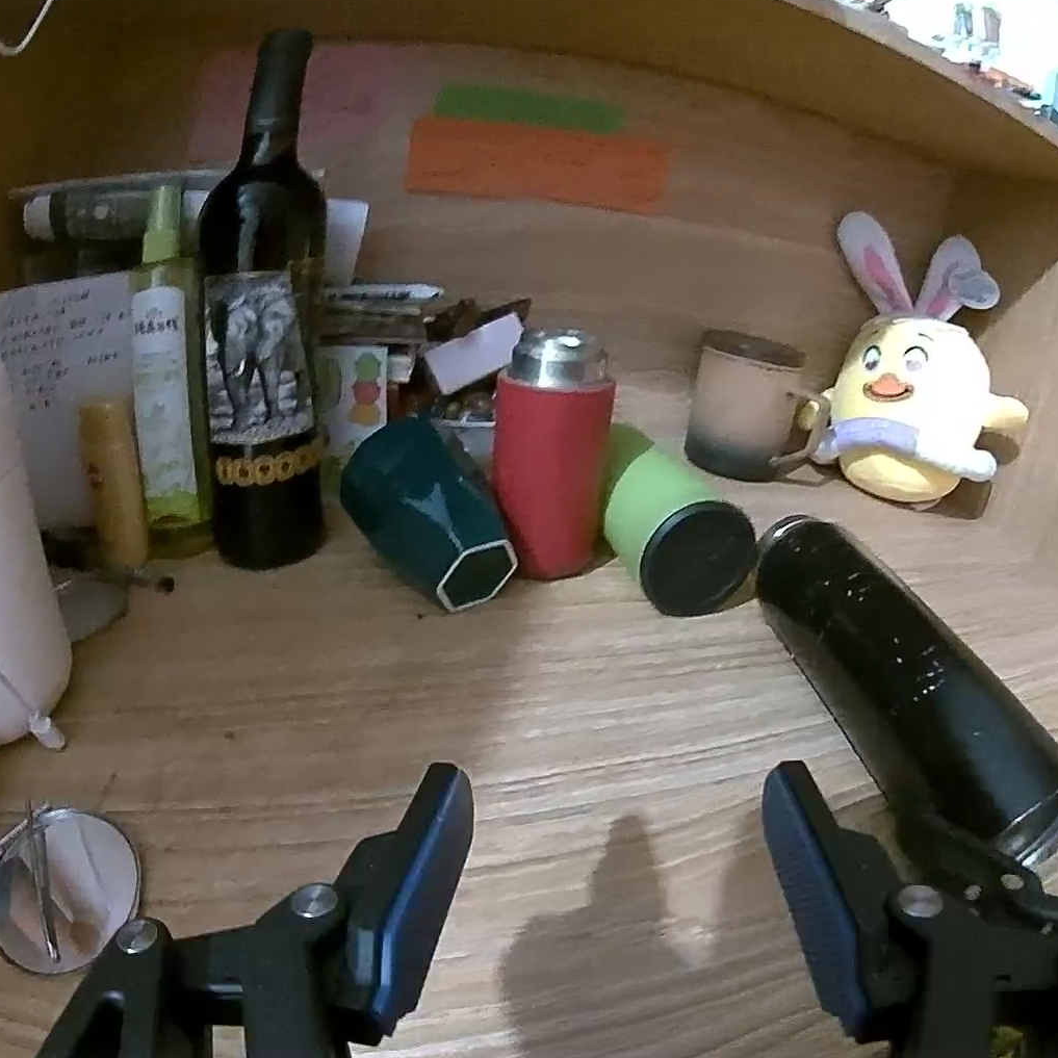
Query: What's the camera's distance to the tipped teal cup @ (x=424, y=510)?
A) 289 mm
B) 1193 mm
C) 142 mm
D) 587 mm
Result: A
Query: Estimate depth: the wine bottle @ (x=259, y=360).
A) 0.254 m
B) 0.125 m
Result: A
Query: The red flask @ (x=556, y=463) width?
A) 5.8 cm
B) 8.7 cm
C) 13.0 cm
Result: A
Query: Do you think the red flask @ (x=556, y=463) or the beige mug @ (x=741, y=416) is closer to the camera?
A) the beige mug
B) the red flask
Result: B
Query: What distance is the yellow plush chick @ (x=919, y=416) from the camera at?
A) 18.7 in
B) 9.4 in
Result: A
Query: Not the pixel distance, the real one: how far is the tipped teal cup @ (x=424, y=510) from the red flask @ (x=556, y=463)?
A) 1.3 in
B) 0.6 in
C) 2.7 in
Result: C
